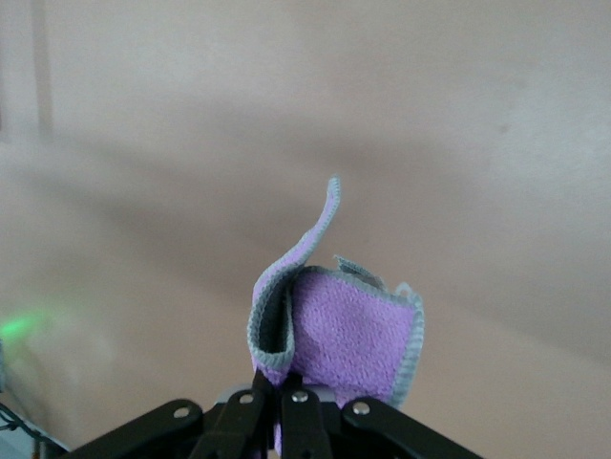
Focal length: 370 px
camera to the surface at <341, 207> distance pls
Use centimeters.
Maybe 49.9 cm.
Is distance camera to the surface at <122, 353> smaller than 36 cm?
no
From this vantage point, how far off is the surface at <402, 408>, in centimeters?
It's 53.3 cm away.
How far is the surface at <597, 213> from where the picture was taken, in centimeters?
About 39.9 cm.
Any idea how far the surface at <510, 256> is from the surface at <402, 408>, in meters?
About 0.267 m, straight-line.
